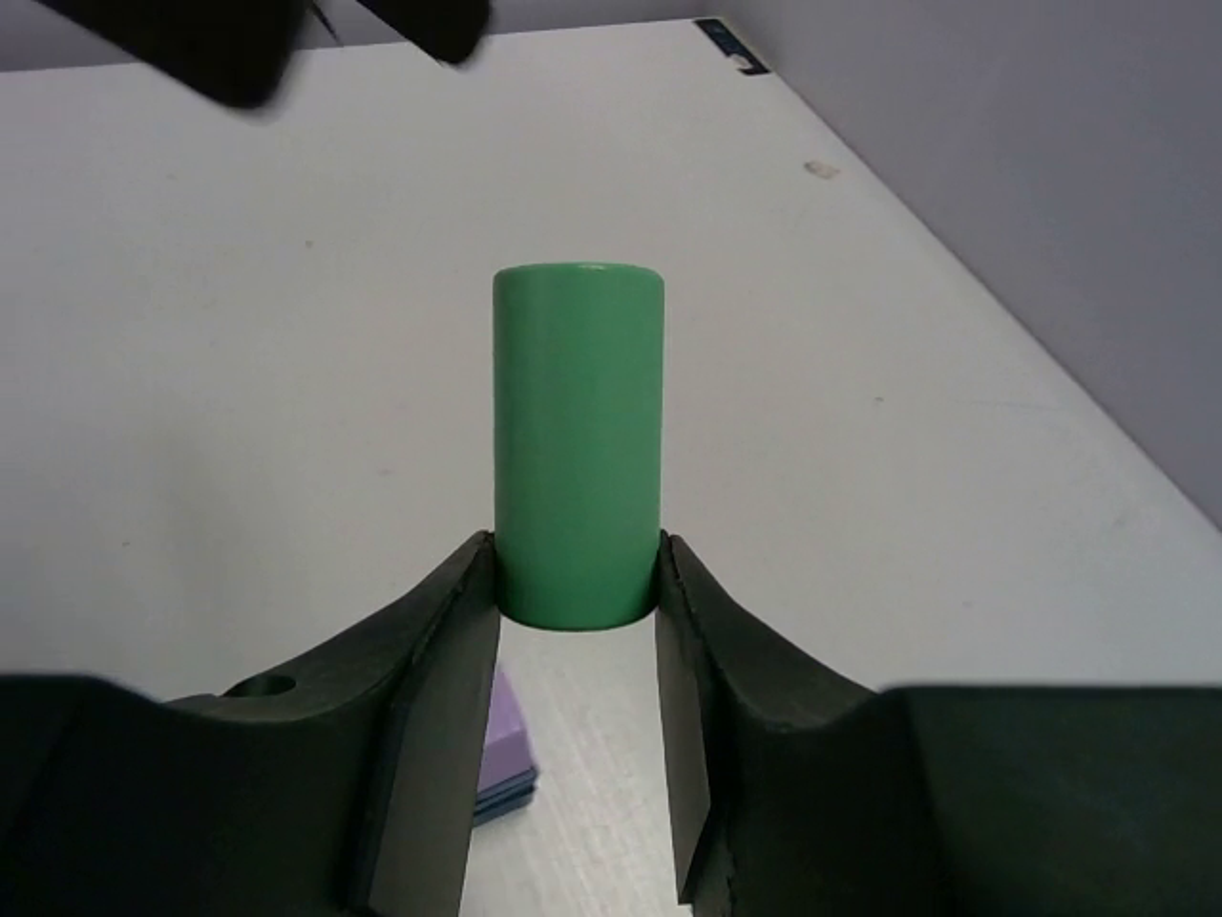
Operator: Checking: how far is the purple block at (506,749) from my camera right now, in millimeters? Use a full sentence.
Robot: The range from the camera to the purple block at (506,749) is 293 millimeters.
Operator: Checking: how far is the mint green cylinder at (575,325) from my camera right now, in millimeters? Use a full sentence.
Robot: The range from the camera to the mint green cylinder at (575,325) is 117 millimeters.
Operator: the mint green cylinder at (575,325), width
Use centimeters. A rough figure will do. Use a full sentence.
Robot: To grasp the mint green cylinder at (575,325), the gripper must open about 3 centimeters.
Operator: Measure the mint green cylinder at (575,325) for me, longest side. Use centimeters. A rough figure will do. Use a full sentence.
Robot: The true length of the mint green cylinder at (575,325), not its pixel size, is 6 centimeters.
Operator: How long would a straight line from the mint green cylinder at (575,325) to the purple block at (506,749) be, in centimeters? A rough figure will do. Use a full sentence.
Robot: The estimated distance from the purple block at (506,749) to the mint green cylinder at (575,325) is 22 centimeters.
